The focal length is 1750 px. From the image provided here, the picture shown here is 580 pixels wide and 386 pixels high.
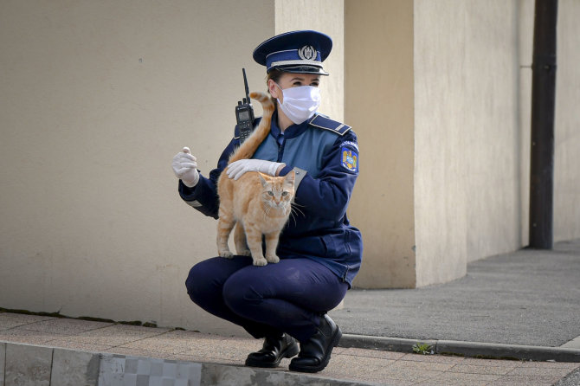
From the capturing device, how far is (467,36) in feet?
70.5

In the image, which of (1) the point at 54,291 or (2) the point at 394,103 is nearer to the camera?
(1) the point at 54,291

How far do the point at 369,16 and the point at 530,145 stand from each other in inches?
332

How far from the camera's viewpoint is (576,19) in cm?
2981

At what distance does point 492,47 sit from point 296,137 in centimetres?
1467

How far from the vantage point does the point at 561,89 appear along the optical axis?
2850 cm

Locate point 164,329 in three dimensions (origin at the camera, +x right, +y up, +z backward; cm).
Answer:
(-95, -103, -1328)

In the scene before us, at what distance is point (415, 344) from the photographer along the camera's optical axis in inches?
465

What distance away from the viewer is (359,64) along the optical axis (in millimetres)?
18297

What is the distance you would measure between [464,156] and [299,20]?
6.62 metres

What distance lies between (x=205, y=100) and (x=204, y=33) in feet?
1.67

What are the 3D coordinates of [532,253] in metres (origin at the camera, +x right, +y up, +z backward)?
(3.43, -0.85, -24.75)

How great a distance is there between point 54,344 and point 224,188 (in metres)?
2.64

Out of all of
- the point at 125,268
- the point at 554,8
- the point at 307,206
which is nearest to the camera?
the point at 307,206

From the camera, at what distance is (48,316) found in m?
14.0

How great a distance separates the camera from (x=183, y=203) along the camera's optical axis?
1335cm

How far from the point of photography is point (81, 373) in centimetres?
1055

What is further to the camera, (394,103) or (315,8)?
(394,103)

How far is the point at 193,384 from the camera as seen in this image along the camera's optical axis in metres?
9.89

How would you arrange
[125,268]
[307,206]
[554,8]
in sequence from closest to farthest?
[307,206]
[125,268]
[554,8]

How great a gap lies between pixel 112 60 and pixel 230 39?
1.17 m

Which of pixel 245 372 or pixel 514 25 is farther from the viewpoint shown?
pixel 514 25

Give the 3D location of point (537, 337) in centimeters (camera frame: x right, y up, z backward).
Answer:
(172, -100, -1216)
